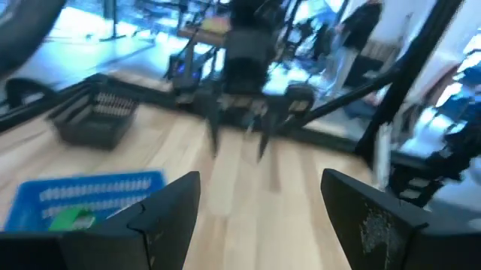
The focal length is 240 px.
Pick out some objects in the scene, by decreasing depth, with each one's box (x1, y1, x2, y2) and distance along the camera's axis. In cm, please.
black plastic basket: [49, 81, 139, 150]; 51.7 cm
green object: [49, 208, 95, 231]; 28.3 cm
blue plastic basket: [5, 171, 165, 232]; 27.2 cm

